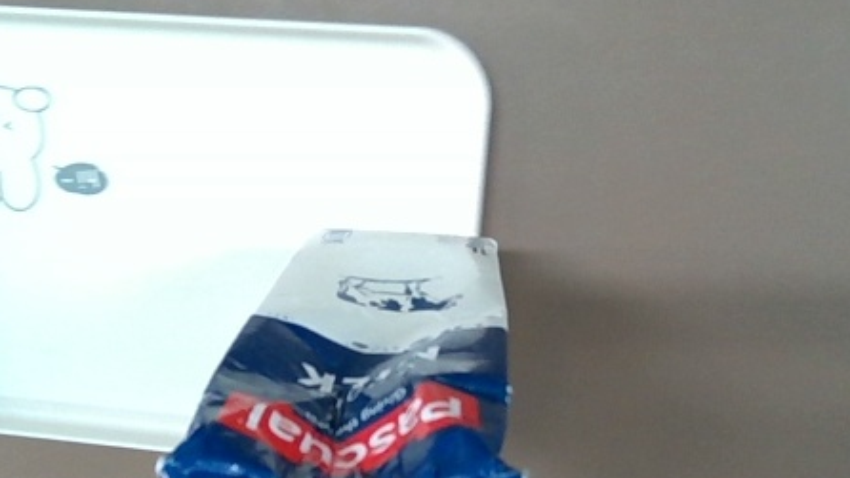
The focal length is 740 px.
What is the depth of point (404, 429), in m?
0.128
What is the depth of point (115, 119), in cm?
36.1
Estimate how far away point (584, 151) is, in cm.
34.8
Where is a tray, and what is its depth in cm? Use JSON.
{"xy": [100, 181], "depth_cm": 37.0}
